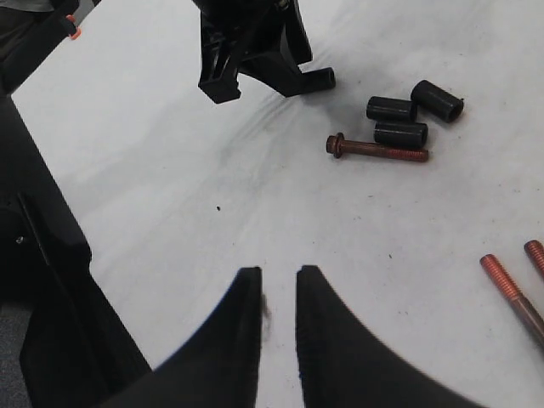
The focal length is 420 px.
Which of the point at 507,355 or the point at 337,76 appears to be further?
the point at 337,76

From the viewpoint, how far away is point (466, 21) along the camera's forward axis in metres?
0.330

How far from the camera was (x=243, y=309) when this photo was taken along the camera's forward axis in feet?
0.317

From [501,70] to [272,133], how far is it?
0.592 feet

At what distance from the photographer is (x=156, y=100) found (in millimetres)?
453

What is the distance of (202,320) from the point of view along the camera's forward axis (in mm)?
311

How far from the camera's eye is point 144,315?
33.5 centimetres

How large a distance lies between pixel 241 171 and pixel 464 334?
20.7 centimetres

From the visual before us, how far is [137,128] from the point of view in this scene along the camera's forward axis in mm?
446

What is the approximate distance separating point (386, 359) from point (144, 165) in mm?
375

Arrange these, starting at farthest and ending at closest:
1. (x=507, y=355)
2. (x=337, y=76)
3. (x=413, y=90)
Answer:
(x=337, y=76), (x=413, y=90), (x=507, y=355)

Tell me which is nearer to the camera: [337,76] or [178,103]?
[337,76]

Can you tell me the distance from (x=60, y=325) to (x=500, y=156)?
0.369 meters

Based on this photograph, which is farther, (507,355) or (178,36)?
(178,36)

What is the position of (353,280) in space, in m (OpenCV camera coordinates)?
(0.046, 0.064, 0.277)

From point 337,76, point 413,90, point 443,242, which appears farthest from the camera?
point 337,76

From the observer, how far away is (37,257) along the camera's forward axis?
408 mm

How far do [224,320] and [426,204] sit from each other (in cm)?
21.7

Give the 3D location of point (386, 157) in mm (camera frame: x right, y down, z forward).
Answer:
(76, -20, 306)

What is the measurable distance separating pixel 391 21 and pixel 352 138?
11.8cm

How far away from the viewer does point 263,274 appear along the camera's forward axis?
307 mm

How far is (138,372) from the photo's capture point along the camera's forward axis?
1.029 feet

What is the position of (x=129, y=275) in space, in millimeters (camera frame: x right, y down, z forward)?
(-132, 79, 360)
